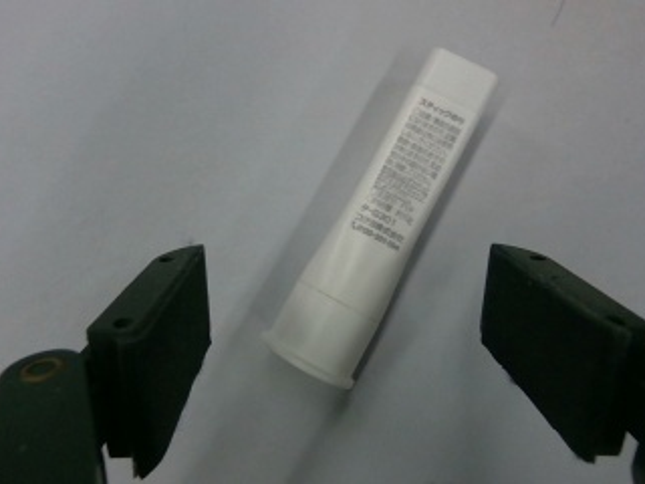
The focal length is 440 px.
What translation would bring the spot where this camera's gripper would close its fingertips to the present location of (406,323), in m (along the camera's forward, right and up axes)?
(0.014, 0.017, -0.016)

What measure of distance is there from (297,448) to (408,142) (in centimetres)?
9.1

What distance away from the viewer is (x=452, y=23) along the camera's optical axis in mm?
133

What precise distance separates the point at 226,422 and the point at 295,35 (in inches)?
4.67

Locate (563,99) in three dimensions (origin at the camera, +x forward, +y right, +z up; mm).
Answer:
(130, 71, 42)

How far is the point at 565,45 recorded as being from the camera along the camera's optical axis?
0.131 metres

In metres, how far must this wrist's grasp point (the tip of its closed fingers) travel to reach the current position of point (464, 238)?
0.039

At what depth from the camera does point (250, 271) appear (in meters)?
0.130

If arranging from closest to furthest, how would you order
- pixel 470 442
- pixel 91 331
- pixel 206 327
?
pixel 91 331, pixel 206 327, pixel 470 442

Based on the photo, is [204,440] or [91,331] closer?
[91,331]

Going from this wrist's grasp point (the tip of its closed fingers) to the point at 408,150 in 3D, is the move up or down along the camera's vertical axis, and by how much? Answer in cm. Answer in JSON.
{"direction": "up", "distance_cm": 3.1}

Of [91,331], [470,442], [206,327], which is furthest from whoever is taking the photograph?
[470,442]

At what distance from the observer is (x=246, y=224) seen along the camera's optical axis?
131 mm

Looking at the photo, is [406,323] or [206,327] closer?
[206,327]

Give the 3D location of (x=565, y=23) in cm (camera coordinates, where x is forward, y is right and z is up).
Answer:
(13.2, 7.3, 6.6)

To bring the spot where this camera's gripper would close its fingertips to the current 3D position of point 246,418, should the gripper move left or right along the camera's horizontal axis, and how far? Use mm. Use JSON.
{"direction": "left", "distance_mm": 29}

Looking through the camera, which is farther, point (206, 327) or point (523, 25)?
point (523, 25)

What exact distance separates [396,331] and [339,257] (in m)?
0.035

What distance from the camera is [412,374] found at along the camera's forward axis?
0.126 metres

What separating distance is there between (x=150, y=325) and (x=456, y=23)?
0.405 feet

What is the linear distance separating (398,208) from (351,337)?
1.32 inches

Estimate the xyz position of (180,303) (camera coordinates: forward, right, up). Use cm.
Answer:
(7.8, -2.6, -1.1)

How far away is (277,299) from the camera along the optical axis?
12.9cm

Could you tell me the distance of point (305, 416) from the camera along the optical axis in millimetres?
126

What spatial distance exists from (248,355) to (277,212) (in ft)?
0.142

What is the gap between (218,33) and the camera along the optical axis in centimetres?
13.5

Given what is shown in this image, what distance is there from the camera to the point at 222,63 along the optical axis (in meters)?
0.135
